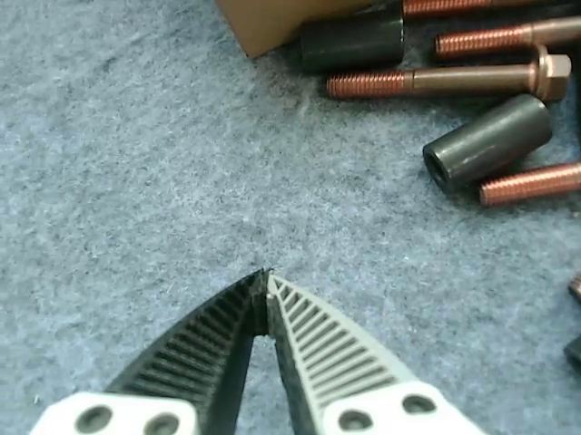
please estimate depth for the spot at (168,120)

16.4 cm.

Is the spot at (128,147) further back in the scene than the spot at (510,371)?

Yes.

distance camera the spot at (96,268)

16.1 cm.

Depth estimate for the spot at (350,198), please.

14.4 cm.

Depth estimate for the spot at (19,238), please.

17.0 cm.

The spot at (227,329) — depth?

10.2 cm.

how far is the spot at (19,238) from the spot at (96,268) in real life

3.9 cm.

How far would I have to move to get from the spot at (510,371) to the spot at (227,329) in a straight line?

8.9 cm.

